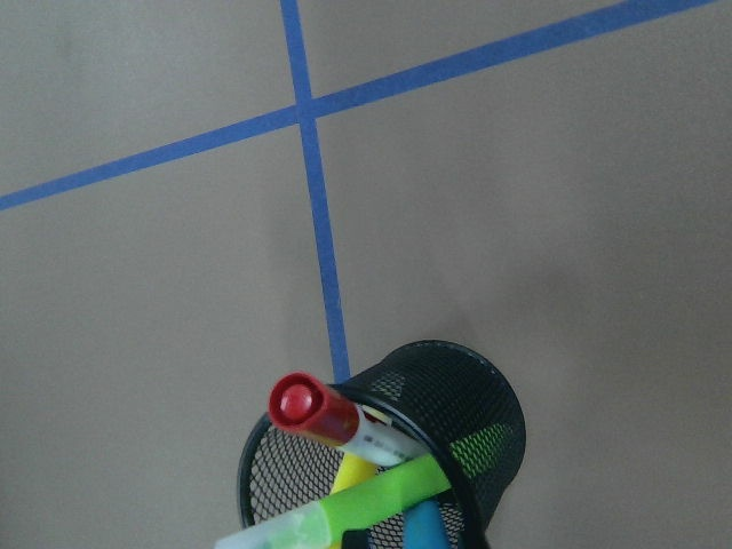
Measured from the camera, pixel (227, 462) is 32 centimeters away.
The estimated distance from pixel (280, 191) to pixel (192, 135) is 7 centimeters.
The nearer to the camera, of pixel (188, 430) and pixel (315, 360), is pixel (315, 360).
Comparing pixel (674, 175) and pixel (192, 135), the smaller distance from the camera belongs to pixel (674, 175).
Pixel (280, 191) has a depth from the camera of 29 centimeters.
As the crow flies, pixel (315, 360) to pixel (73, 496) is 24 centimeters.
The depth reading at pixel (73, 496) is 39 centimeters.
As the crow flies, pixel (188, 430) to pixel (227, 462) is 3 centimeters.
